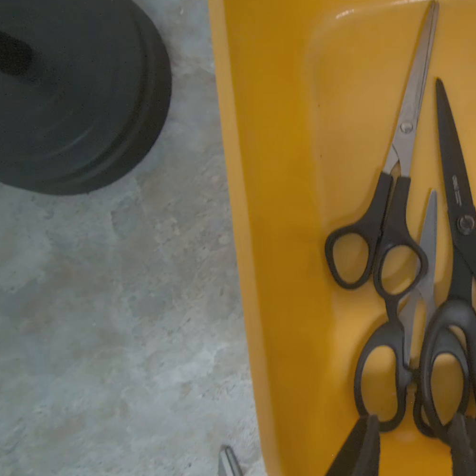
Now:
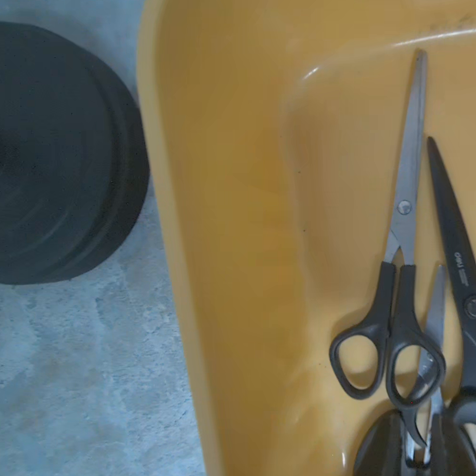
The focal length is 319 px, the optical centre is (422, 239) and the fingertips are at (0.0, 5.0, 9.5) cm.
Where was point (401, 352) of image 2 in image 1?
[390, 250]
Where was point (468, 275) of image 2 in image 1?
[462, 196]
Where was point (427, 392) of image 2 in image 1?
[412, 287]
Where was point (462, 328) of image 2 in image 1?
[453, 248]
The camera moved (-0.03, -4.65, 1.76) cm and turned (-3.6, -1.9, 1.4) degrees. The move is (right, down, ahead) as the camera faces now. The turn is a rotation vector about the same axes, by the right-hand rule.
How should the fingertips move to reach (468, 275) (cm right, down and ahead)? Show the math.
Match in image 1: (462, 196)
Lens distortion: small
Without the rotation = (462, 196) rotated by (3.6, 1.9, -1.4) degrees = (472, 174)
Disparity in y = 174 - 275 = -101 px
Pixels from centre = 174 - 239 = -65 px
Depth = (focal length * move down - pixels from centre * move ahead) / disparity = (319 * (-4.65) - (-65) * 1.76) / (-101) = (-1483.35 - (-114.4)) / (-101) = -1368.95 / (-101) = 13.6 cm
Right of the camera = (x - centre x) * depth / focal length = (468 - 422) * 13.6 / 319 = 2.0 cm
Down from the camera = (y - centre y) * depth / focal length = (275 - 239) * 13.6 / 319 = 1.5 cm
From the fingertips = (right, down, depth) - fingertips = (2.0, 1.5, 13.6) - (0.0, 5.0, 9.5) = (2.0, -3.5, 4.1) cm
If I closed now, would that point be between the fingertips? no
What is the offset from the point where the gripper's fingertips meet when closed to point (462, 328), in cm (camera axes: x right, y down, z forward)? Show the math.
Match in image 1: (453, 248)
Lens distortion: small
Without the rotation = (453, 248) rotated by (3.6, 1.9, -1.4) degrees = (464, 227)
Disparity in y = 227 - 328 = -101 px
Pixels from centre = 227 - 239 = -12 px
Depth = (focal length * move down - pixels from centre * move ahead) / disparity = (319 * (-4.65) - (-12) * 1.76) / (-101) = (-1483.35 - (-21.12)) / (-101) = -1462.23 / (-101) = 14.5 cm
Right of the camera ≈ 1.8 cm
Down from the camera ≈ 3.8 cm
From the fingertips = (right, down, depth) - fingertips = (1.8, 3.8, 14.5) - (0.0, 5.0, 9.5) = (1.8, -1.2, 5.0) cm
If I closed now, would that point be between the fingertips? no
